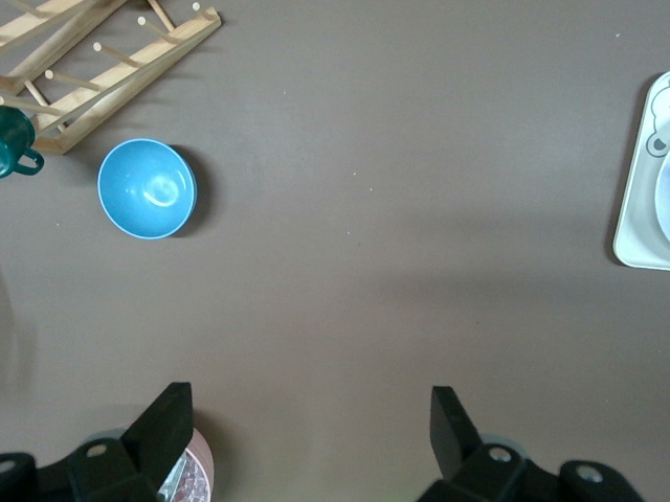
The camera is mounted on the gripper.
### Could you tell me whether the blue bowl would fit into a gap 70 millimeters wide?
Nope.

### Give the 3D distance separating the blue bowl at x=147, y=187 and the wooden drying rack at x=116, y=75. [mm]
150 millimeters.

### Tell me how far into the scene the blue bowl sits, measured from the camera. [mm]
585 millimeters.

